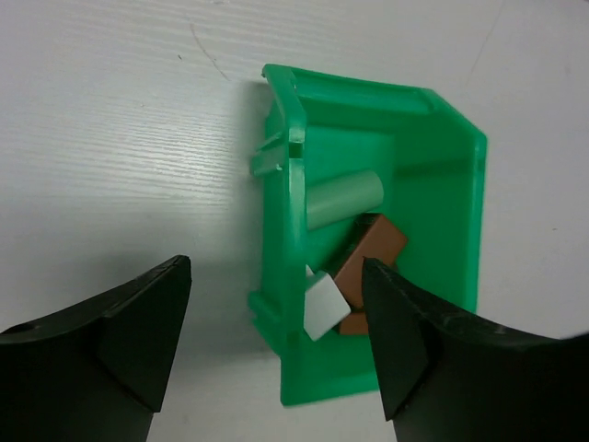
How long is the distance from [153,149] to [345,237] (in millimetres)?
140

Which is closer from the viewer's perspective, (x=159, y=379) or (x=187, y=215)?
(x=159, y=379)

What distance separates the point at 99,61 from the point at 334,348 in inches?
8.58

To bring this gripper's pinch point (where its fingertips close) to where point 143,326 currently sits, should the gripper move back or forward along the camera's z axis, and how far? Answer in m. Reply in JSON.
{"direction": "back", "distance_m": 0.047}

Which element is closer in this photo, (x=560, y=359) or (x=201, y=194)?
(x=560, y=359)

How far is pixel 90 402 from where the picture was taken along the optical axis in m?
0.08

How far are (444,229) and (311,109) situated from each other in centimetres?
11.1

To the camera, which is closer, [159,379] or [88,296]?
[159,379]

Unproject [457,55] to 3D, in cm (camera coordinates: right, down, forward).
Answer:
(13.6, -13.5, 28.5)

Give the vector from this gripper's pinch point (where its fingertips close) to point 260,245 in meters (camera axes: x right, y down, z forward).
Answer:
(-0.013, -0.003, 0.094)

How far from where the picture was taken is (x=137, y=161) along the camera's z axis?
0.22 meters

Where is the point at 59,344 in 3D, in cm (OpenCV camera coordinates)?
(-4.2, 2.2, 6.5)

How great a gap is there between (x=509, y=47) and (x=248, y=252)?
0.28 m

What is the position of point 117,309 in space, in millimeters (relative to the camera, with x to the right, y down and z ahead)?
(-42, 21, 89)

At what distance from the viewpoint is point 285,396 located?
0.574ft

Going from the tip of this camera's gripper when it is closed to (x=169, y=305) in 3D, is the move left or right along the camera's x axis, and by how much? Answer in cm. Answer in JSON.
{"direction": "left", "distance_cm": 3.5}

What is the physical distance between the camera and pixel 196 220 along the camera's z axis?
22.9cm

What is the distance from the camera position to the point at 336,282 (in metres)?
0.23

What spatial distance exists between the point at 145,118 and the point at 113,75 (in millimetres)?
29

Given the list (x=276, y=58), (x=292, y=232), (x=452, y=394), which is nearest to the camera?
(x=452, y=394)

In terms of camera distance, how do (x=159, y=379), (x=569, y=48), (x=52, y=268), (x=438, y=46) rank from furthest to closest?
(x=569, y=48), (x=438, y=46), (x=52, y=268), (x=159, y=379)

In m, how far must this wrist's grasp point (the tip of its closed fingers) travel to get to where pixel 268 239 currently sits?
0.08

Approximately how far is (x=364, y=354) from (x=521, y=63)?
0.28m

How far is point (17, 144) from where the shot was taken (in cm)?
19.6

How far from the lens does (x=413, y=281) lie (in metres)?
0.25

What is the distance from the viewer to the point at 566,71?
0.33 meters

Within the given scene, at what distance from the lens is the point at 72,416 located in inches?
2.81
